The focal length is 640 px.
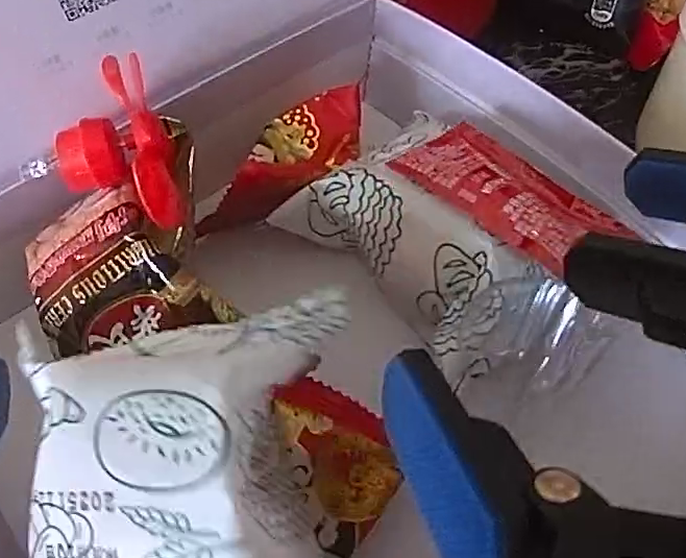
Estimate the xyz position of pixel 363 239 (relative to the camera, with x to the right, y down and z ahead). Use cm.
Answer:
(0.6, -1.2, 19.5)

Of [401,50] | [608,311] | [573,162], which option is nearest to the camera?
[608,311]

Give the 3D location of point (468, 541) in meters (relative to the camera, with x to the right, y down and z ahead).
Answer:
(0.019, 0.036, 0.082)

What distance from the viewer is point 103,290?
15.9 cm

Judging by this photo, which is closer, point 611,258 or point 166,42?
point 611,258

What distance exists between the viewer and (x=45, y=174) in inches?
6.79

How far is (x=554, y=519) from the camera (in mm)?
77

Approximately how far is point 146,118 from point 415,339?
0.114 metres

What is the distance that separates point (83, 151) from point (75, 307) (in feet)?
0.137

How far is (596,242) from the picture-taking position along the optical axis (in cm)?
13.4

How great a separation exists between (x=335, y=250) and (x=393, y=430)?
123 mm

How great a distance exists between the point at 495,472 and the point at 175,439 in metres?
0.061

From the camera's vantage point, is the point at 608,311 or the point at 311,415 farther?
the point at 311,415

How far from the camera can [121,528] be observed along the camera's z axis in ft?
0.367

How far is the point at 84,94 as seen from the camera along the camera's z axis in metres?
0.177

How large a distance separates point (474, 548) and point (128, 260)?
4.56 inches

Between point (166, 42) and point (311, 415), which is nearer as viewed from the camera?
point (311, 415)

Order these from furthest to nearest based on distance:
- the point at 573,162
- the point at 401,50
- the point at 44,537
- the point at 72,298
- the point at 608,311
the point at 401,50
the point at 573,162
the point at 72,298
the point at 608,311
the point at 44,537

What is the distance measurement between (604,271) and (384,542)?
100 millimetres

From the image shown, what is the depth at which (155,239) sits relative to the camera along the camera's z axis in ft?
0.535

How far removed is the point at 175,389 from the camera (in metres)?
0.122

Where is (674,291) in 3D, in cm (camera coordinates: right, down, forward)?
(6.8, 0.5, 11.9)

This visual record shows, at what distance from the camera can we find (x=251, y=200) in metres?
0.198
